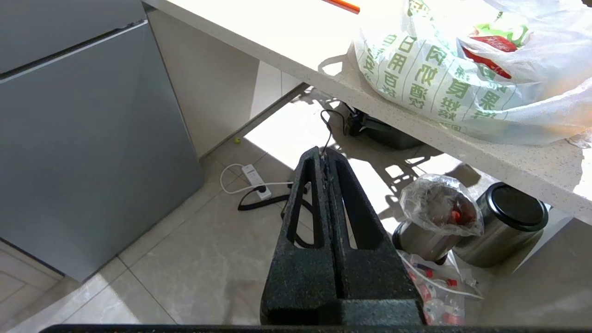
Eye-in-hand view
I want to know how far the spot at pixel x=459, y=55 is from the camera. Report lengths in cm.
44.5 cm, roughly.
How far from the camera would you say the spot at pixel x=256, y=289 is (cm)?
113.5 cm.
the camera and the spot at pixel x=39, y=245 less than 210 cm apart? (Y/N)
Y.
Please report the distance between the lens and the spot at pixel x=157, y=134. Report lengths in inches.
About 42.0 in.
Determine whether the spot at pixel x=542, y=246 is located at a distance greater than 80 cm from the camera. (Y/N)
Y.
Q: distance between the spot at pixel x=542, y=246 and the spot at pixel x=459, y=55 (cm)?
Close to 87.0 cm.
